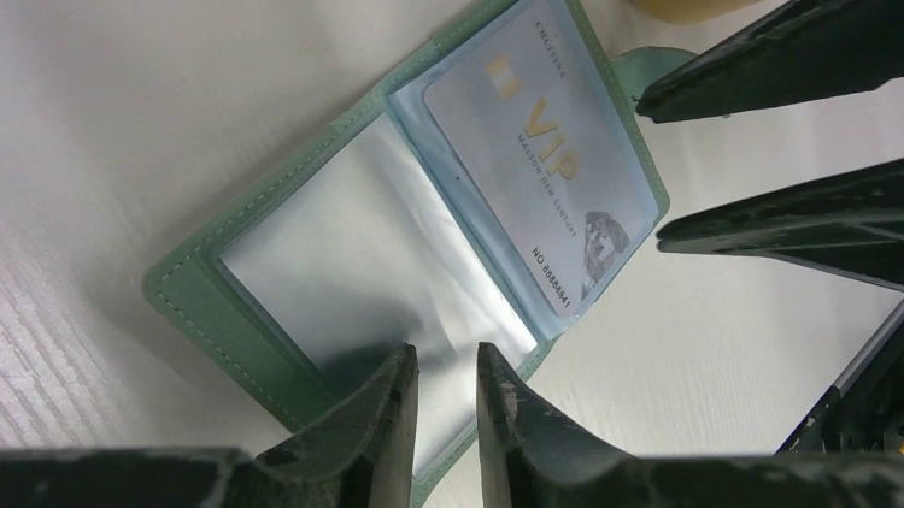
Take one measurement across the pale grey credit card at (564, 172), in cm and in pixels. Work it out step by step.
Actual span ~ 8.8 cm
Edge pixels: (482, 42), (621, 263)
Span in pixels = sqrt((621 - 482)**2 + (263 - 42)**2) = 261 px
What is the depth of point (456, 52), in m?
0.146
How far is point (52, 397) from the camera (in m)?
0.112
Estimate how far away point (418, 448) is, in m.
0.161
